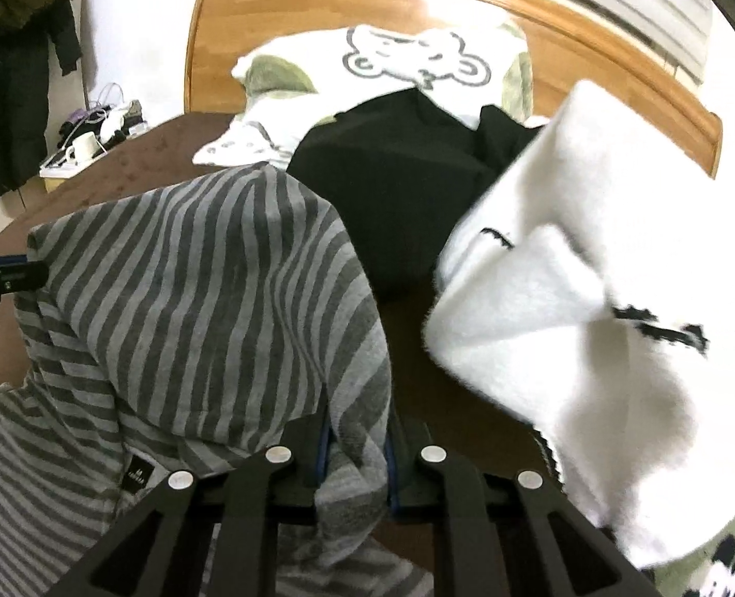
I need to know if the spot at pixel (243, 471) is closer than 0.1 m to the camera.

Yes.

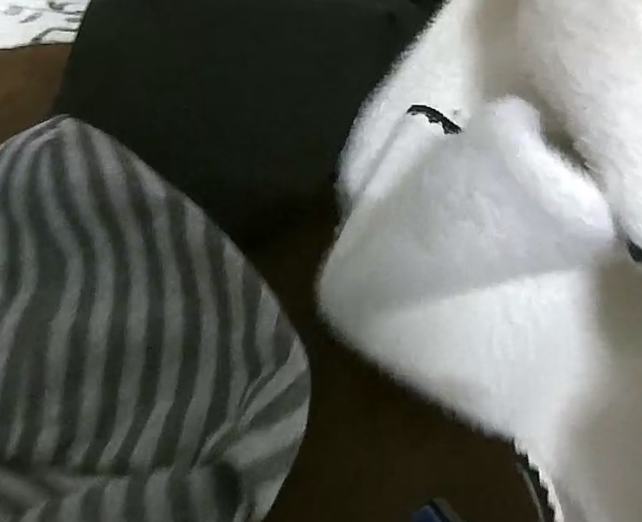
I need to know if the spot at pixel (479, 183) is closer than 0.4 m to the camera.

Yes.

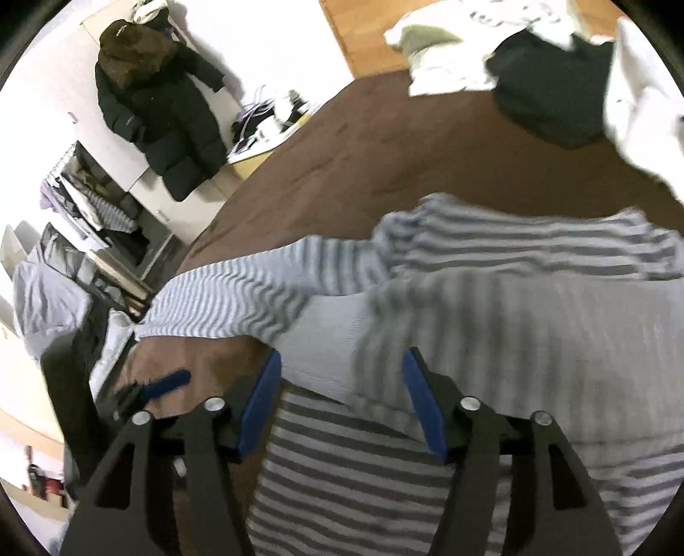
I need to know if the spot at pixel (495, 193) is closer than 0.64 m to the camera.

Yes.

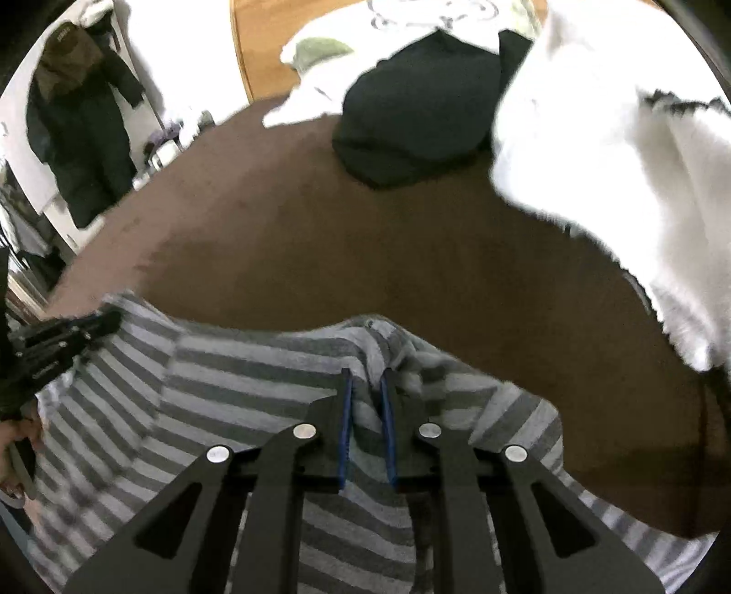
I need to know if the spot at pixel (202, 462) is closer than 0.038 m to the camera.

No.

